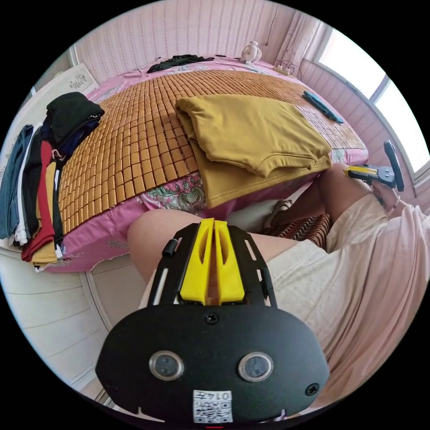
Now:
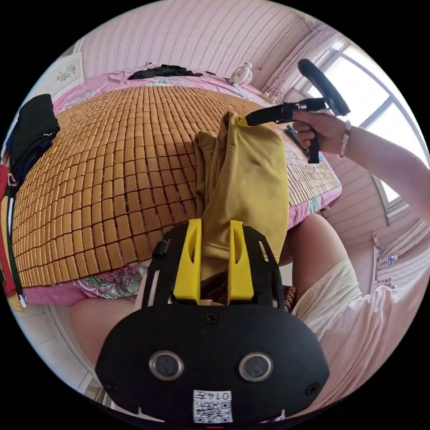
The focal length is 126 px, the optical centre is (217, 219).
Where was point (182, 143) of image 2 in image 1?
hidden
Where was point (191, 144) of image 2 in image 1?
hidden
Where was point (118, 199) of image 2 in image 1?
[181, 138]
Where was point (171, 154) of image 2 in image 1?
hidden
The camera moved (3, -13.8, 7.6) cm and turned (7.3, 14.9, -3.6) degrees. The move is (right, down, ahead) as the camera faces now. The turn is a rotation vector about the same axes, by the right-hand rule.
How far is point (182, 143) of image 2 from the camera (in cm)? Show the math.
Same point in image 1: hidden, so can't triangulate
Depth by eye ≈ 28.2 cm
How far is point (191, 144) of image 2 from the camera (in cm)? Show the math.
Same point in image 1: hidden, so can't triangulate
Depth by eye ≈ 29.1 cm
